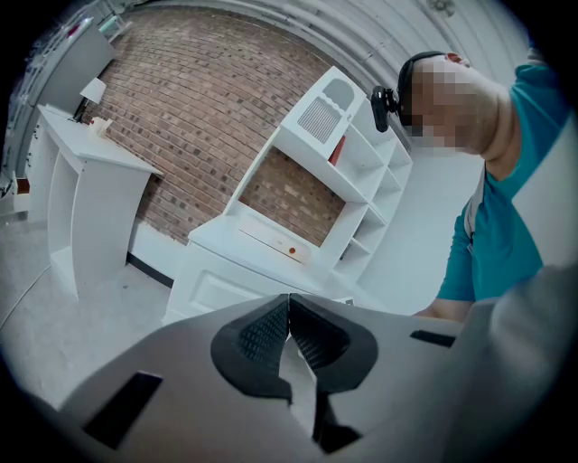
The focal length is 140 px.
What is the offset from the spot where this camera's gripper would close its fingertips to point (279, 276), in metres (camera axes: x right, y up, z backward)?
(-0.033, -0.063, -0.229)

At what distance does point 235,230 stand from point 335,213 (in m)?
0.856

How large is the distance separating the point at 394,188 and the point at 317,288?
1.082 meters

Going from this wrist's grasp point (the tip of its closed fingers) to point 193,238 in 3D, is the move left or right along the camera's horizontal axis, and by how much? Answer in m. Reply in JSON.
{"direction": "left", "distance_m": 0.212}

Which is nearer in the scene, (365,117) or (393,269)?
(365,117)

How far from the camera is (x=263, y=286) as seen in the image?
356mm

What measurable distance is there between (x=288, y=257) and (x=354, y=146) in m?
0.856

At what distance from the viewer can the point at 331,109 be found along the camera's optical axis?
0.596 metres

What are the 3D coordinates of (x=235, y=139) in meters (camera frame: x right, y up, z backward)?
(-0.356, 0.605, -0.771)

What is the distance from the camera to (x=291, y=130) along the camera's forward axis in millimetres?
566

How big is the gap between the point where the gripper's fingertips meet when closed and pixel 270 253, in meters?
0.374

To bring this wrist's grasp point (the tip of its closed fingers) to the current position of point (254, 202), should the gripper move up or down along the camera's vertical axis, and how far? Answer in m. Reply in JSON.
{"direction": "up", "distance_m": 0.250}

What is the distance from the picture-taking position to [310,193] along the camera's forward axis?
0.996 m

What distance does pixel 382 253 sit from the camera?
3.832 ft

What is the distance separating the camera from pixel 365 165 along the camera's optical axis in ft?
3.031

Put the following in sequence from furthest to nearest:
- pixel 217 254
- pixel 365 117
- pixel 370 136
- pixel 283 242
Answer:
1. pixel 370 136
2. pixel 365 117
3. pixel 283 242
4. pixel 217 254

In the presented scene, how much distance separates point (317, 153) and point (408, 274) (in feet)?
3.791

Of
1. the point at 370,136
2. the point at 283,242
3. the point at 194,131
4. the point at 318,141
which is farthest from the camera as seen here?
the point at 370,136

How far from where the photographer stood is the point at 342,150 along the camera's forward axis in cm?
90.5

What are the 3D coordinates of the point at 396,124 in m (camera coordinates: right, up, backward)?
(1.278, 1.267, -1.116)

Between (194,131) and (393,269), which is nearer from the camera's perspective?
(194,131)

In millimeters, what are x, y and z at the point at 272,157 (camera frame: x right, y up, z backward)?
(-115, 500, -863)

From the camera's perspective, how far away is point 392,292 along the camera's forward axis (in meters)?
0.930

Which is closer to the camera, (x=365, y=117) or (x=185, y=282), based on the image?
(x=185, y=282)

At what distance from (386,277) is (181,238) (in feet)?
5.489

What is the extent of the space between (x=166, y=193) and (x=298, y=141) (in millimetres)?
894

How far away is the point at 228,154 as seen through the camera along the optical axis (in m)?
0.785
